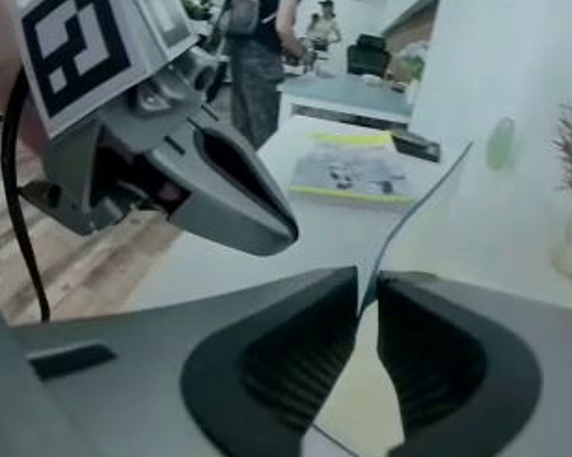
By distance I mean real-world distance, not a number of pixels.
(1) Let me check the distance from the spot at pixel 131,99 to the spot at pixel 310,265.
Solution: 8.9 in
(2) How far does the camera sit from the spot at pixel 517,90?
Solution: 20.3 in
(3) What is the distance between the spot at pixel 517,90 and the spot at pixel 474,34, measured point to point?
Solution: 7.9 in
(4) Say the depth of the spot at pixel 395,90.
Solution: 59.7 in
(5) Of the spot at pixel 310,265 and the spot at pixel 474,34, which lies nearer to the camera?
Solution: the spot at pixel 310,265
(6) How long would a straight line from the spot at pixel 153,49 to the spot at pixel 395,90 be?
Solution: 69.5 in
